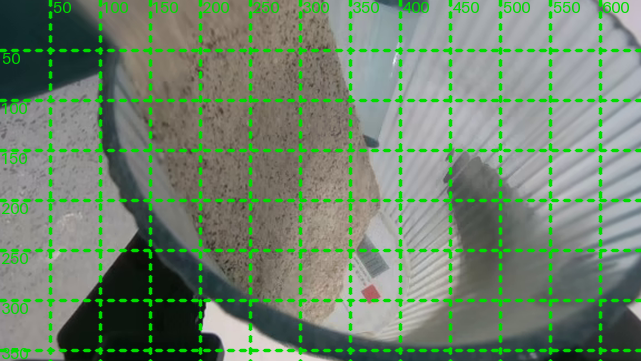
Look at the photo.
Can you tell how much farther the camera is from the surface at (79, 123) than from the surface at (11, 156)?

Just about 1.4 inches.

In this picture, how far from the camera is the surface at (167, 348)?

Somewhere near 2.5 inches.

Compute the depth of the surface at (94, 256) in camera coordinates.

Close to 14.8 inches.

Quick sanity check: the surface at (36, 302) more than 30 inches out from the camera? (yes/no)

no

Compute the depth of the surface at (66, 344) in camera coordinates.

Looks like 2.5 inches.

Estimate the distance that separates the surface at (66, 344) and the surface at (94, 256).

Approximately 14.7 inches.

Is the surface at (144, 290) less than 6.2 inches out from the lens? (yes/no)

yes

